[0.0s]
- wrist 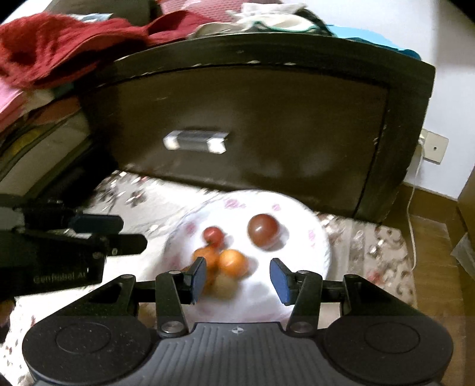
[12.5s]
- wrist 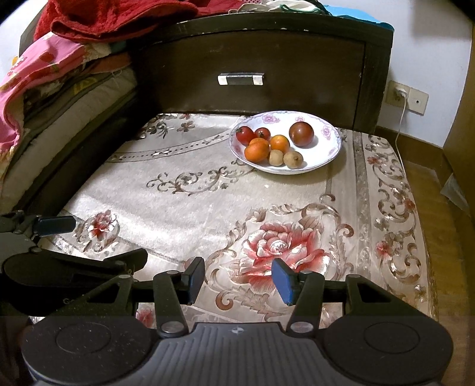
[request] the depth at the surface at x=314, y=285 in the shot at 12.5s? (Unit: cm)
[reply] I'd say 8.3 cm.
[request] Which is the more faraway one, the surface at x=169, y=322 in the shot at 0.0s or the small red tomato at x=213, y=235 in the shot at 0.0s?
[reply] The small red tomato at x=213, y=235 in the shot at 0.0s is further.
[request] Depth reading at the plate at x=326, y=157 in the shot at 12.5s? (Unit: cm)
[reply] It's roughly 30.2 cm from the lens.
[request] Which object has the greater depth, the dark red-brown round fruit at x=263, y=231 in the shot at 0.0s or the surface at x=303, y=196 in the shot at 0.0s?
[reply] The surface at x=303, y=196 in the shot at 0.0s is farther.
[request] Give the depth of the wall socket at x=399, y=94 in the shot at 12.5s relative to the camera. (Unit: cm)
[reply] It's about 52.8 cm away.
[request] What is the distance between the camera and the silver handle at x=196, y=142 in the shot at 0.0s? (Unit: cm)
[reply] Around 26.8 cm.
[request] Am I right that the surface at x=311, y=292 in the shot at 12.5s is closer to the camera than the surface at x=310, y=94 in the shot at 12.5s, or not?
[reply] Yep.
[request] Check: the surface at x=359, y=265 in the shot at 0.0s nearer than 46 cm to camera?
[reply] Yep.
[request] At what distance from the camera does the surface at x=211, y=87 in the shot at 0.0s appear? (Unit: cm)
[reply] It's 22.6 cm away.
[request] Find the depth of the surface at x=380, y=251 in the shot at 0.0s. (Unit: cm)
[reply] Around 23.4 cm.
